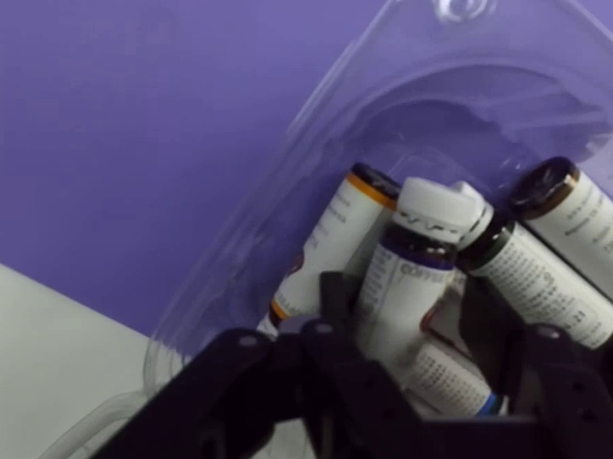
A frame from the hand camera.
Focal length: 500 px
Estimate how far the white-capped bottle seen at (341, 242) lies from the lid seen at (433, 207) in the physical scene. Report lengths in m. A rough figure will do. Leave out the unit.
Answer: 0.03
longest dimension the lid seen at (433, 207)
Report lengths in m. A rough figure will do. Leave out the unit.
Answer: 0.02
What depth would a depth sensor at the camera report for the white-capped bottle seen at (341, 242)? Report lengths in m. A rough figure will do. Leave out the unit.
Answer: 0.16
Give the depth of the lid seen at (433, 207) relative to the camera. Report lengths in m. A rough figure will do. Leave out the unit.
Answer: 0.15
